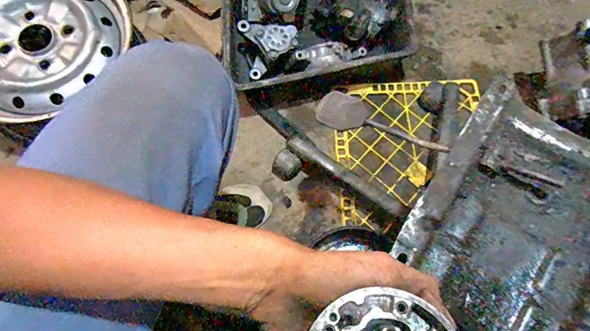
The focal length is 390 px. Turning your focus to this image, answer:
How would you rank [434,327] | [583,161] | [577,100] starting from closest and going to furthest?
[434,327] < [583,161] < [577,100]

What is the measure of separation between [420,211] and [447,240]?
0.130 ft

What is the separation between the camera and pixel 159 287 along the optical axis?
0.260 meters

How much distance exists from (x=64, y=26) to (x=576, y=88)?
0.920 m

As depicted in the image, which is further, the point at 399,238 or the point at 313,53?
the point at 313,53

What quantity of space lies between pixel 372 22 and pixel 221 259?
0.674m

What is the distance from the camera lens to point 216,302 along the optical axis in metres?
0.268

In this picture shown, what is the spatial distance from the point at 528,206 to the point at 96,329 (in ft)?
1.385

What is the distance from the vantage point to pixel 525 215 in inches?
14.42

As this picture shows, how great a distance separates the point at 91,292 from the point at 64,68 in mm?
579

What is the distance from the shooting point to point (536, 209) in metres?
0.366

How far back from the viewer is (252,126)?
819 millimetres

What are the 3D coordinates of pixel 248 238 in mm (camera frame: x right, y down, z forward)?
(-32, 50, 264)

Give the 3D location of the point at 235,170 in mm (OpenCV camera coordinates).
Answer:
(-121, 11, 789)

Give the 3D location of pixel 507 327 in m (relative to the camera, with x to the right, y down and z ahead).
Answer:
(0.180, 0.138, 0.333)

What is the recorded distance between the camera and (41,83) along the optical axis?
0.682 m

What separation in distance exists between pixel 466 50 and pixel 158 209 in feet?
2.766

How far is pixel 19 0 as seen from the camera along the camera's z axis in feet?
2.339

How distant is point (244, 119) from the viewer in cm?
80.6

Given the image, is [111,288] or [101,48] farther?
[101,48]

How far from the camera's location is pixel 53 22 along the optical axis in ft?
2.338

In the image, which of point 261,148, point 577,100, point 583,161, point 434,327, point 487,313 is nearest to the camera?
point 434,327
